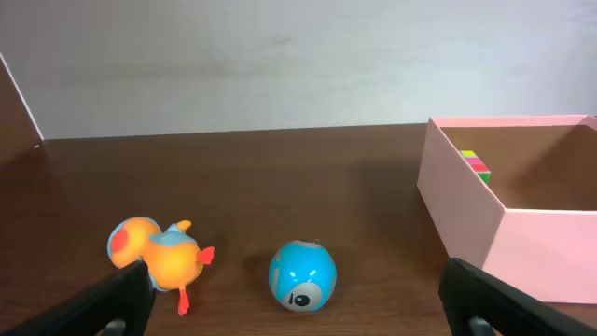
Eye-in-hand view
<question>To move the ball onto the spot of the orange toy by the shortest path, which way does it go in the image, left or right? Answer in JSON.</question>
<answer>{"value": "left"}</answer>
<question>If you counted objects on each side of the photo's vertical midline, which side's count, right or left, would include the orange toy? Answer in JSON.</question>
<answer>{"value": "left"}</answer>
